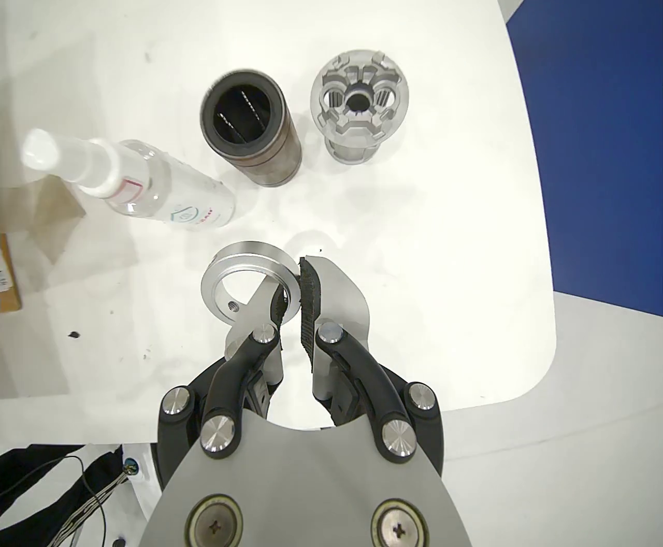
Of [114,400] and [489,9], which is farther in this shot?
[114,400]

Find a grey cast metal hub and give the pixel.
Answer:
(357, 110)

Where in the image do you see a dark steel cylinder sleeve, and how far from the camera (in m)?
[258,140], 0.136 m

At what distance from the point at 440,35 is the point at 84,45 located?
1.065 ft

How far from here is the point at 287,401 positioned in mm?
222

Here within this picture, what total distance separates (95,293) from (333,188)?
0.243 m

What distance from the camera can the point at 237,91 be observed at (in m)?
0.141

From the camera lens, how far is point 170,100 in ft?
0.682

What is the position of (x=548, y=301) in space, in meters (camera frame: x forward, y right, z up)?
(0.197, 0.193, -0.030)

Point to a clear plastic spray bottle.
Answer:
[154, 189]

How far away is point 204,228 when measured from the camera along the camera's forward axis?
204 millimetres

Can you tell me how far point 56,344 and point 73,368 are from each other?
31 mm

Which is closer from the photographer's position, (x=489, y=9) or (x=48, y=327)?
(x=489, y=9)

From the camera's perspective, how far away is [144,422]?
23.7 cm

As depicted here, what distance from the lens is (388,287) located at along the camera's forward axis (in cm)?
20.7

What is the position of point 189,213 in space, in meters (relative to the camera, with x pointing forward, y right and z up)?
(0.156, -0.083, 0.034)

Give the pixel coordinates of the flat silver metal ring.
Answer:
(242, 253)

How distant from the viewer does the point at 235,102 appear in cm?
14.8

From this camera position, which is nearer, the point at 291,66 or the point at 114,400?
the point at 291,66

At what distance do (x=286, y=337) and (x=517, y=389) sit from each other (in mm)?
208

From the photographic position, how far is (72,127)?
217mm
